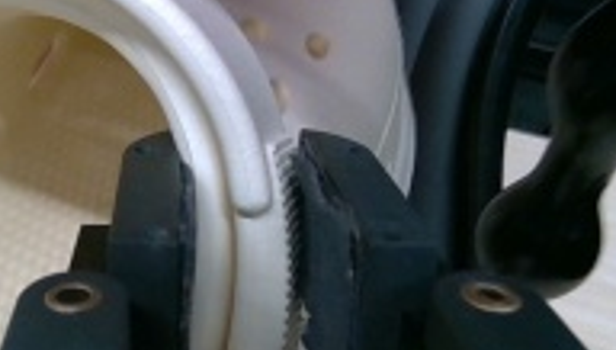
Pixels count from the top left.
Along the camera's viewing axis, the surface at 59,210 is 170mm out.
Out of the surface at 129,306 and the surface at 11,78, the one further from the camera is the surface at 11,78.
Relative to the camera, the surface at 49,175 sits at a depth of 170mm.
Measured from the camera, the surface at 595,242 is 104mm away.
